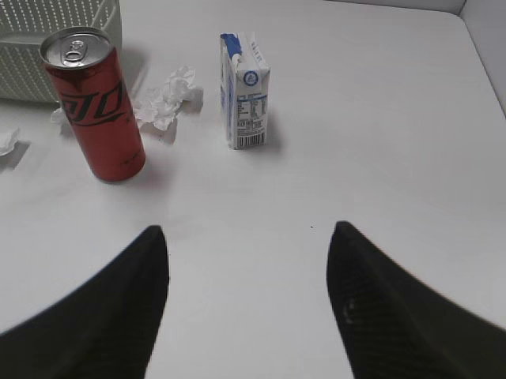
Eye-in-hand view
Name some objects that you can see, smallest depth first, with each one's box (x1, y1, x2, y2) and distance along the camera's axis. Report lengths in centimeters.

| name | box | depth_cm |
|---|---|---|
| red soda can | [40, 27, 145, 182] | 28.8 |
| white milk carton | [221, 32, 270, 149] | 34.6 |
| crumpled white tissue | [0, 128, 20, 156] | 40.2 |
| crumpled white tissue | [133, 66, 202, 131] | 44.3 |
| crumpled white tissue | [50, 107, 70, 126] | 44.5 |
| gray plastic basket | [0, 0, 122, 102] | 54.4 |

